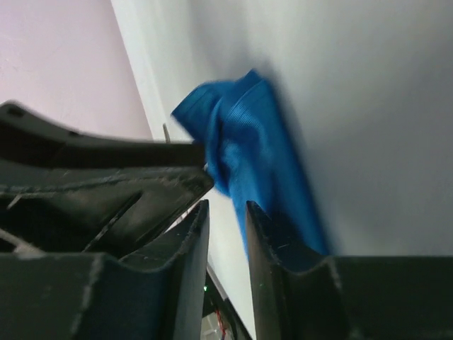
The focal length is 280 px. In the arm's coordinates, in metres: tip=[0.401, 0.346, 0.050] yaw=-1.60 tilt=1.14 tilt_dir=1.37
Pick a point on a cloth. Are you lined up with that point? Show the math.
Cloth: at (233, 117)
Spot straight below the gripper: (247, 196)
Gap right in the picture ≈ -0.010 m
Gap up in the picture ≈ 0.045 m
Picture right, in the arm's axes = (cos(yaw), sin(yaw)) = (cos(-1.60), sin(-1.60)) = (-0.029, -1.000)
Picture up, in the arm's axes = (-sin(yaw), cos(yaw)) = (1.000, -0.029)
Move = gap right × picture right + gap up × picture up = -0.010 × (-0.029, -1.000) + 0.045 × (1.000, -0.029) = (0.045, 0.009) m
Goal = tip + move = (0.401, 0.346) + (0.045, 0.009) = (0.446, 0.355) m
Distance to move = √(0.045² + 0.009²) = 0.046 m
Lined up (within 0.02 m)? 0.046 ≥ 0.02, so no
